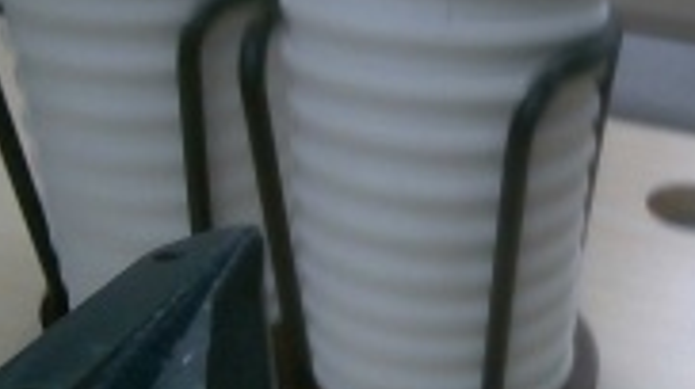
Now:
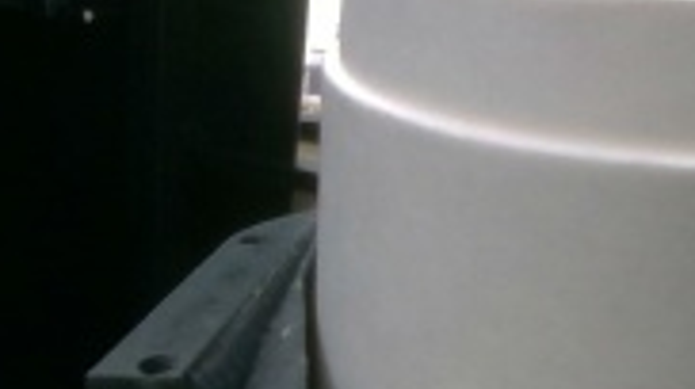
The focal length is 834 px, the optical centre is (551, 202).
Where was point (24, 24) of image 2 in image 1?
out of view
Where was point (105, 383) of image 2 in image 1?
on the gripper
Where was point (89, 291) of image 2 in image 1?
out of view
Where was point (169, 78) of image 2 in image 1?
out of view
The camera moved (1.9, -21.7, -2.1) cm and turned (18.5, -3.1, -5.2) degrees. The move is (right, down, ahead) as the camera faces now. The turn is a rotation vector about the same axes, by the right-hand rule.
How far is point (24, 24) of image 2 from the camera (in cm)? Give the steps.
Same point in image 1: out of view, so can't triangulate
Estimated depth ≈ 139.9 cm
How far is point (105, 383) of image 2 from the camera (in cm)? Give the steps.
Same point in image 1: it moves with the camera, so can't triangulate
Estimated depth ≈ 6.0 cm
